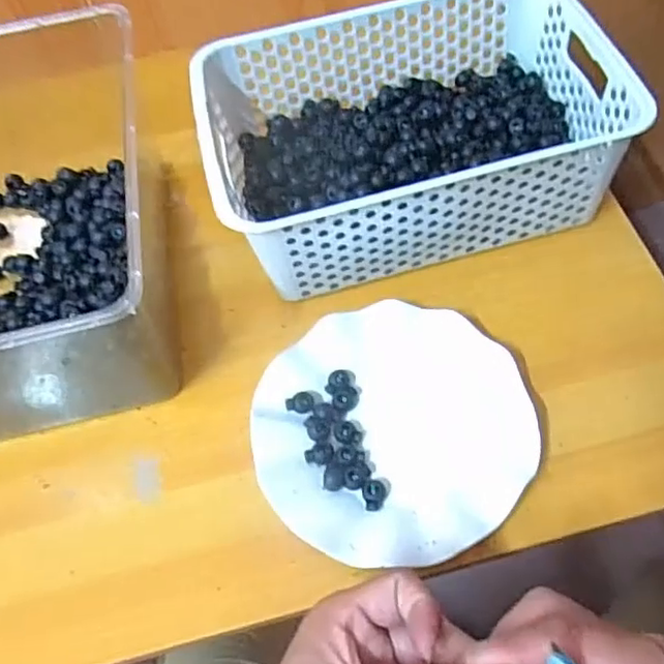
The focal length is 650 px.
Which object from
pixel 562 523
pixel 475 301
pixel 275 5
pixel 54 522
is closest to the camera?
pixel 562 523

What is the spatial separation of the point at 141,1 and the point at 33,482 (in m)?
0.48

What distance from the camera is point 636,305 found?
1.532 ft

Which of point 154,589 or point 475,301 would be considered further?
point 475,301

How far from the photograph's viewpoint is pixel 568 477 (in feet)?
1.38

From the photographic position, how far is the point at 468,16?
0.54 m

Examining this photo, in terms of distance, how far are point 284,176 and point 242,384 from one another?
6.69 inches

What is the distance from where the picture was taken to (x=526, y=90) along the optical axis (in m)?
0.56

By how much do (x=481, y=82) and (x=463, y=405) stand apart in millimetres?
308

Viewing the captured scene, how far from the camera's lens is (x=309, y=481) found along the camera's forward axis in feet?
1.41

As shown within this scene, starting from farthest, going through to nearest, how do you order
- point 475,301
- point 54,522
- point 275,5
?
point 275,5 > point 475,301 > point 54,522

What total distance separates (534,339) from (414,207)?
0.14m

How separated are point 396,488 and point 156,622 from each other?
0.563ft

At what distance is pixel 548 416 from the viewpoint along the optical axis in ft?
1.47

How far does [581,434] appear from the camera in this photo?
1.424 feet

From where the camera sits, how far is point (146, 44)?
2.280 ft

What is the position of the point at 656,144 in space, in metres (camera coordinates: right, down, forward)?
(0.550, -0.318, 1.065)

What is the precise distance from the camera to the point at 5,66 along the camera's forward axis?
2.179 ft

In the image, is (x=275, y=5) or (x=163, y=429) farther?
(x=275, y=5)

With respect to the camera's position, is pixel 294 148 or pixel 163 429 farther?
pixel 294 148

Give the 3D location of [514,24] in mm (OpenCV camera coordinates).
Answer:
(159, -268, 551)

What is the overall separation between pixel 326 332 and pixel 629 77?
284 millimetres

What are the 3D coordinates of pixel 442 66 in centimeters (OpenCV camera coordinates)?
(9.9, -23.8, 57.3)
